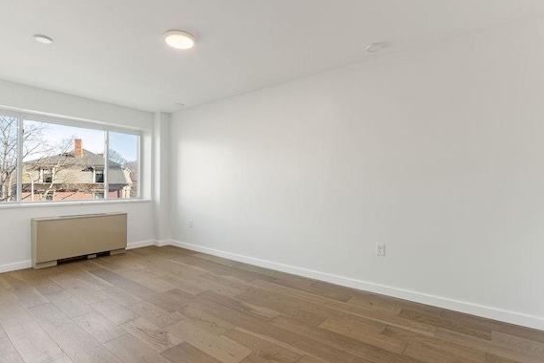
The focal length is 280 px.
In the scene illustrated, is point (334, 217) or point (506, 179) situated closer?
point (506, 179)

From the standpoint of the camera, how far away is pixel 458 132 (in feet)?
8.38

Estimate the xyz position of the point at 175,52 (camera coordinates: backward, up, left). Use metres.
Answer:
(-2.75, 1.28, 0.96)

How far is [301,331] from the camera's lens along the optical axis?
2151 millimetres

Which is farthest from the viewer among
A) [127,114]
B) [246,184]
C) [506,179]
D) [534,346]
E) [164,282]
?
[127,114]

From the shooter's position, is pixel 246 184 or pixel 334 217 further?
pixel 246 184

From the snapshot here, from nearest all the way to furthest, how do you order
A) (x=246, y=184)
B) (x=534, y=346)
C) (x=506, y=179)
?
(x=534, y=346)
(x=506, y=179)
(x=246, y=184)

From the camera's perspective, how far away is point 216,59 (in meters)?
2.94

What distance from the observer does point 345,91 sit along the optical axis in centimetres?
315

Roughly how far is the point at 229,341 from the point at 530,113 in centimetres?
292

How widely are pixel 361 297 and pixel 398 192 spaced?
3.67ft

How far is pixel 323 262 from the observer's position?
10.8 ft

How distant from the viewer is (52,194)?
4.03 meters

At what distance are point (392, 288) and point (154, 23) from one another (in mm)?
3273

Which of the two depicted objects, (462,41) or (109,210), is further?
(109,210)

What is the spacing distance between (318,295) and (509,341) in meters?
1.48

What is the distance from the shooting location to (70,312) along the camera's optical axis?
2.37 meters

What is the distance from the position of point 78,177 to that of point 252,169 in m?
2.82

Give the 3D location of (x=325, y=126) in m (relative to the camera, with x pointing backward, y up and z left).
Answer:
(-3.29, 0.64, -0.62)

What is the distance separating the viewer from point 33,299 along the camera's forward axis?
2626 mm

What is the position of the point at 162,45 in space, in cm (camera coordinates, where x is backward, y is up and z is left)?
(-262, 128, 104)

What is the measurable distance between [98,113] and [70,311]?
3122 millimetres

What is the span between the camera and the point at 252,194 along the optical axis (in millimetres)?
3955
